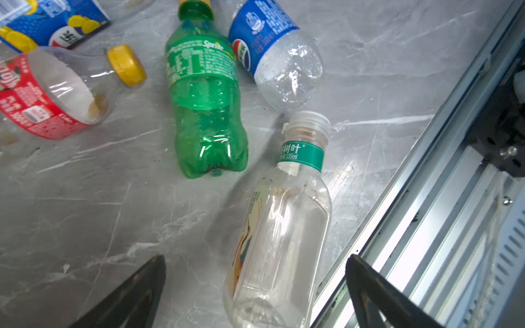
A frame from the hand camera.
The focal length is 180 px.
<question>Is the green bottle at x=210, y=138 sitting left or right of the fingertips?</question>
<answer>left</answer>
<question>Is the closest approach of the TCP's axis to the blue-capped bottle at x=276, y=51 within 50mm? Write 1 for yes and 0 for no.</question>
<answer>0</answer>
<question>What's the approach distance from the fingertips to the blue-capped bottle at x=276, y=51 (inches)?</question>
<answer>4.3</answer>
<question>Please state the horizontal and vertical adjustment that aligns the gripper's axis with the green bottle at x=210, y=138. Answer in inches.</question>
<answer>left: 1.3, up: 1.5</answer>
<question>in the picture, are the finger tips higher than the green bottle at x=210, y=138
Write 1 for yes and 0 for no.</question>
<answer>0</answer>
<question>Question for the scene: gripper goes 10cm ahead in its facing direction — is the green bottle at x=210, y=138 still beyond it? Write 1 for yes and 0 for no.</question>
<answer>0</answer>
